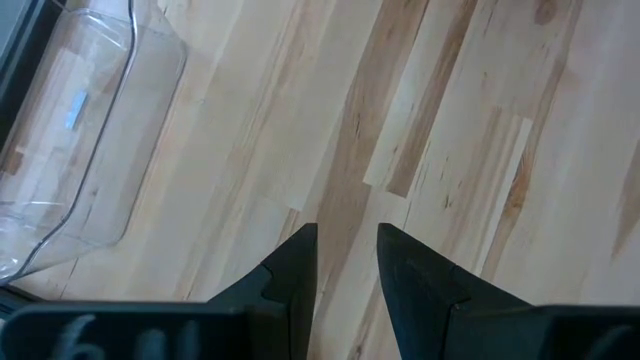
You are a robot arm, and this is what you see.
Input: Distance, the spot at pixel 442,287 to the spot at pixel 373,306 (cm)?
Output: approx. 25.7 centimetres
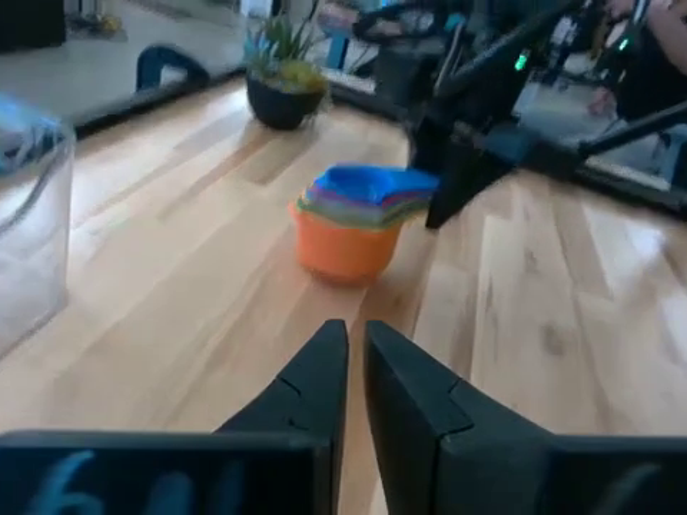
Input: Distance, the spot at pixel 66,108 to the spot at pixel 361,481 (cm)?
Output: approx. 271.5 centimetres
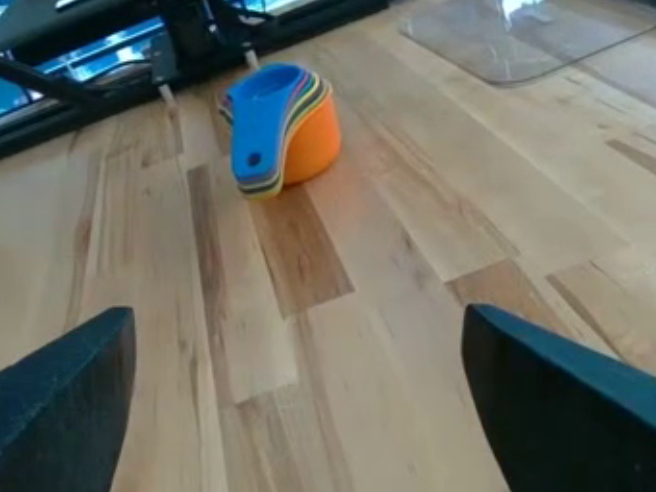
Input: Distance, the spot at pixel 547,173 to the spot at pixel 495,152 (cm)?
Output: approx. 4.3 centimetres
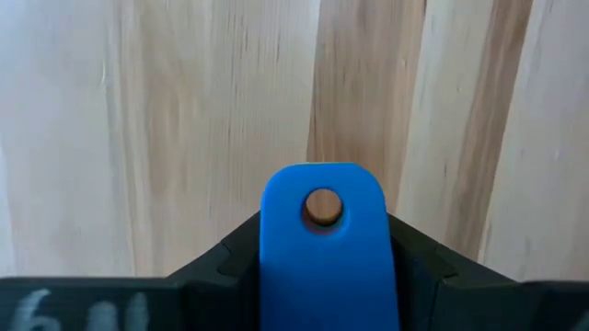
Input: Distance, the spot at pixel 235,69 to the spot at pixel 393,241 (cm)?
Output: approx. 9.3 centimetres
